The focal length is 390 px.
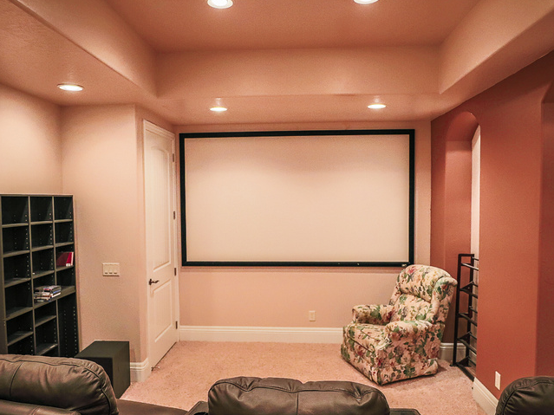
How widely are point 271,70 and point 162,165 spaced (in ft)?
5.30

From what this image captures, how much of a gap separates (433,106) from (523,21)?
1.65 metres

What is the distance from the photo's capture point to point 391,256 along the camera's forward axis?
173 inches

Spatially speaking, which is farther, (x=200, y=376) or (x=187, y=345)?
(x=187, y=345)

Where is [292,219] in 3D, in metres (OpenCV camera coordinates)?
(0.17, 0.14, 4.45)

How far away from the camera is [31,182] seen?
3128 mm

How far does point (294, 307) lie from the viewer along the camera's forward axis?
176 inches

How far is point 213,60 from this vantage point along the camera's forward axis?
125 inches

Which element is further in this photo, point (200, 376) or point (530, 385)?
point (200, 376)

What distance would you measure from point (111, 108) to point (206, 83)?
920 millimetres

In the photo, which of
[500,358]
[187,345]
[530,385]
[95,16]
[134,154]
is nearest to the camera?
[530,385]

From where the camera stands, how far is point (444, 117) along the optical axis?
396cm

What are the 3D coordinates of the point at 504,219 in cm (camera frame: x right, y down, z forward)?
(160, 9, 281)

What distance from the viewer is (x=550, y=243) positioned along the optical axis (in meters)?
2.43

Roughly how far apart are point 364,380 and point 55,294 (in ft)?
9.08

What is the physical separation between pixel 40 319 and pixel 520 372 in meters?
3.54

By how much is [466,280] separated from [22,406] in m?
3.84

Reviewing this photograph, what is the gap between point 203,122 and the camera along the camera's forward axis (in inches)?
169

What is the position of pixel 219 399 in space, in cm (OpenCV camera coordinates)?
(-19, 63, 127)

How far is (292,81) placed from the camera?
125 inches

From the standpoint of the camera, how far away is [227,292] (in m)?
4.51

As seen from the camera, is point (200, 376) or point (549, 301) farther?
point (200, 376)

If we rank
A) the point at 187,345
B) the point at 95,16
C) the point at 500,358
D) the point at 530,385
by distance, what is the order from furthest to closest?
the point at 187,345, the point at 500,358, the point at 95,16, the point at 530,385
